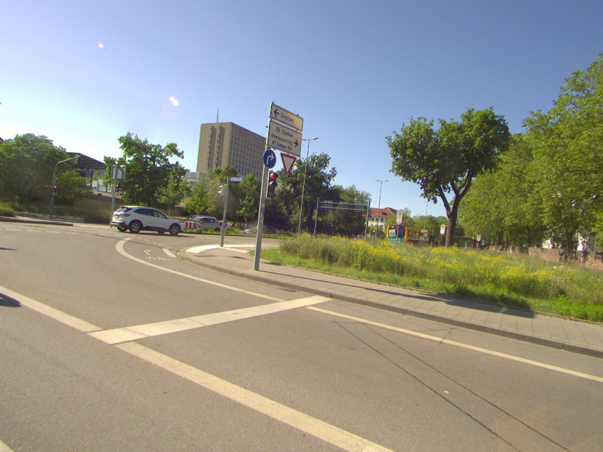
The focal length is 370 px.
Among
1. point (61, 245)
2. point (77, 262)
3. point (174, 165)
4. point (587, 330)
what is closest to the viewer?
point (587, 330)

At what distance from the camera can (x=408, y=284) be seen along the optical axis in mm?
11797

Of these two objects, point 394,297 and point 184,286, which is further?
point 394,297

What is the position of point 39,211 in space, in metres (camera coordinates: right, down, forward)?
(-29.02, -1.53, 41.00)

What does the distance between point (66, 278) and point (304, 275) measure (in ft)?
22.5

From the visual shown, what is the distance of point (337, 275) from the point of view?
41.9 feet

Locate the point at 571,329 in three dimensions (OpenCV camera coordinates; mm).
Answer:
(6055, 2243, 8328)

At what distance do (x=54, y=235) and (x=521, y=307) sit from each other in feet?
57.2

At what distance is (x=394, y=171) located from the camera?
88.2 ft

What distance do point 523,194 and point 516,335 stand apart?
123 ft

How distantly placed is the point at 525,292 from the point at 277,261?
8.43 m

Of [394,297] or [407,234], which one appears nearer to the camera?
[394,297]

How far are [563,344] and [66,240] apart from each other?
1634 centimetres

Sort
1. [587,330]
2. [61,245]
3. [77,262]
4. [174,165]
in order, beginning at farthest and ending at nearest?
[174,165]
[61,245]
[77,262]
[587,330]

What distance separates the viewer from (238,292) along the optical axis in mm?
8721

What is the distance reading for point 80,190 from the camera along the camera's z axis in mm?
43733

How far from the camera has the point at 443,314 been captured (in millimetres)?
8584

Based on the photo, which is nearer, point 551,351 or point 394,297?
point 551,351

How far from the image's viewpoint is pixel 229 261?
1397cm

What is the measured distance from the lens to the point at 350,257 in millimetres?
14622

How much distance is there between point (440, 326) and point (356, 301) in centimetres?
213

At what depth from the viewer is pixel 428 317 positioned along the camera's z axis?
838cm

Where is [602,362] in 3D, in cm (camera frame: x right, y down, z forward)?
(523, 229, 644)
